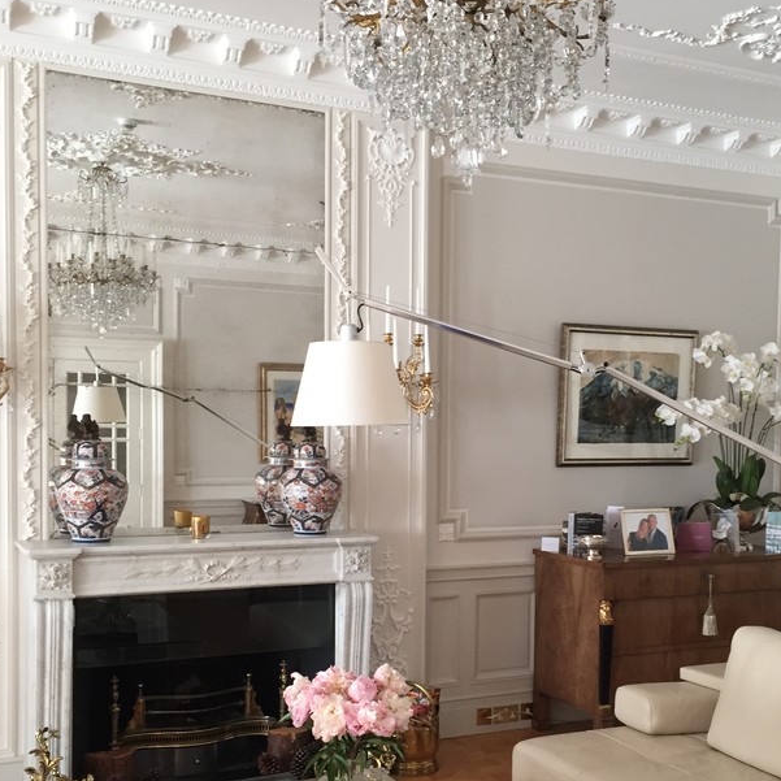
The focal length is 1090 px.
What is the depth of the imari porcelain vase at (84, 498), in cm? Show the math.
Endpoints: (89, 439), (89, 544)
True span ≈ 39.4 cm
Apparent span = 544 − 439 = 105 px
Distance from the camera = focal length × true span / apparent span = 1090 × 39.4 / 105 = 409.0 cm
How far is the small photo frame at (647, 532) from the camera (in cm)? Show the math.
Endpoints: (621, 532), (673, 532)
True span ≈ 24.5 cm
Apparent span = 673 − 621 = 52 px
Distance from the camera = focal length × true span / apparent span = 1090 × 24.5 / 52 = 513.6 cm
